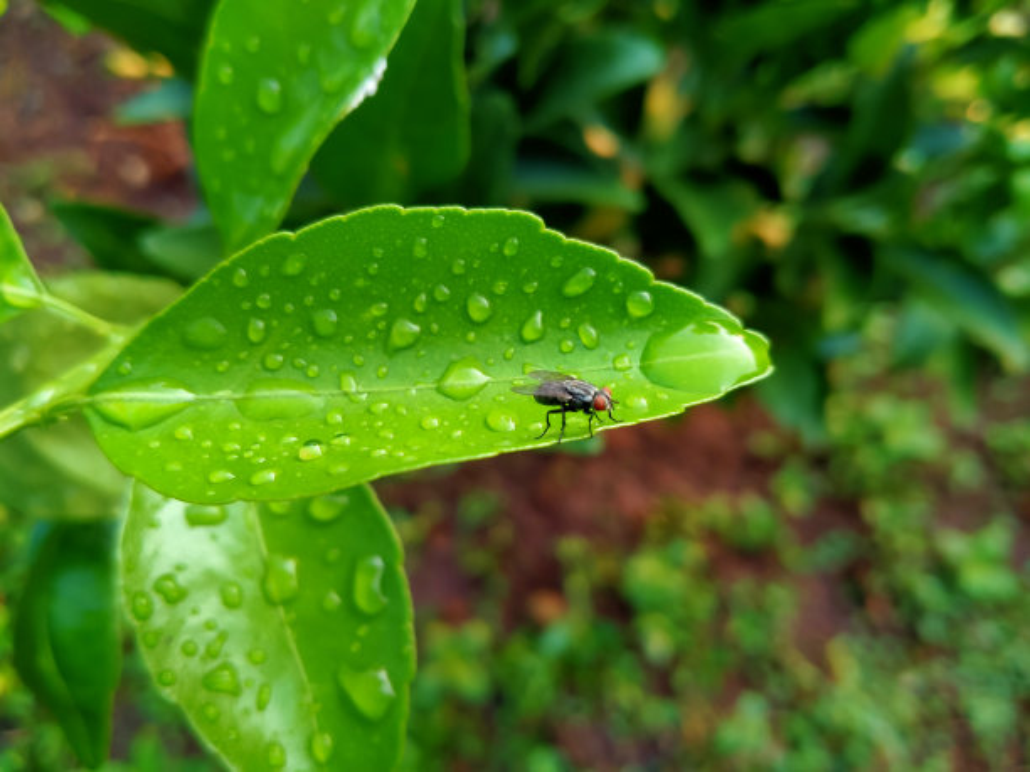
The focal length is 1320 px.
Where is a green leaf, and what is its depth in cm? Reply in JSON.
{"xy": [396, 354], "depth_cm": 8.7}
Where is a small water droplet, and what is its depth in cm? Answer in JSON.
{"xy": [143, 402], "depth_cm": 8.7}
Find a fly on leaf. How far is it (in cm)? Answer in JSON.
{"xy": [568, 397], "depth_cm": 9.6}
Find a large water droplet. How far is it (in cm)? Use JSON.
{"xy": [697, 359], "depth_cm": 8.6}
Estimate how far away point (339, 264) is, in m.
0.09
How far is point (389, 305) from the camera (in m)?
0.09
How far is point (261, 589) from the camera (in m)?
0.10
